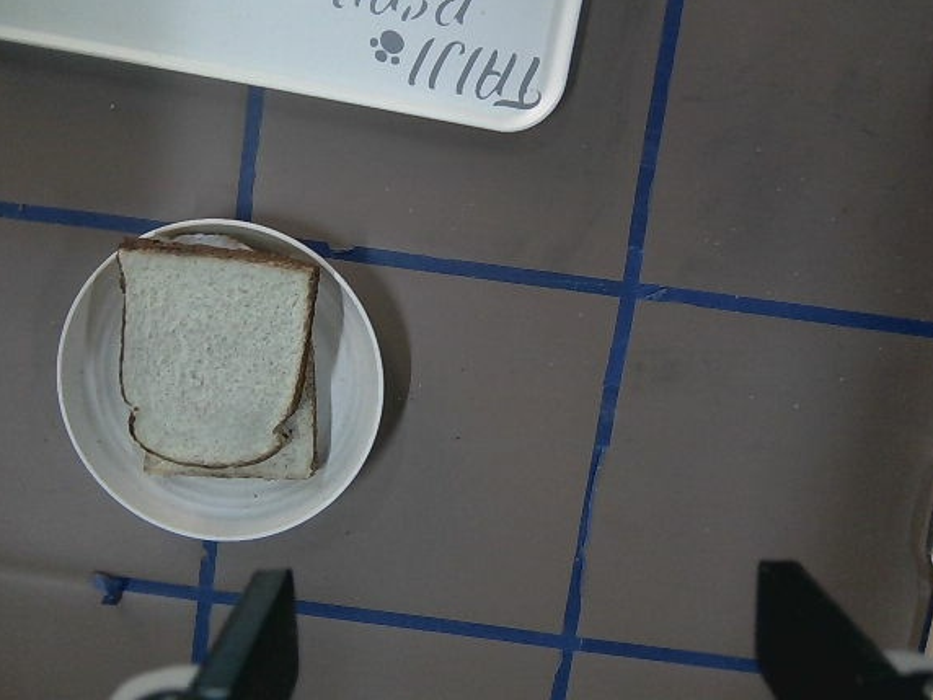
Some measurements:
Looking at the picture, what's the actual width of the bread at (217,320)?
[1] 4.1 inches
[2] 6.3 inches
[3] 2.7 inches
1
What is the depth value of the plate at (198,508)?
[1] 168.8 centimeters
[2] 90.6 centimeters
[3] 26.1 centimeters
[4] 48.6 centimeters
4
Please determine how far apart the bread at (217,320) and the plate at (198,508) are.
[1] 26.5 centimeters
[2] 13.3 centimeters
2
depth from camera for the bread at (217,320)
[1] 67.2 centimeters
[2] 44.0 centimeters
2
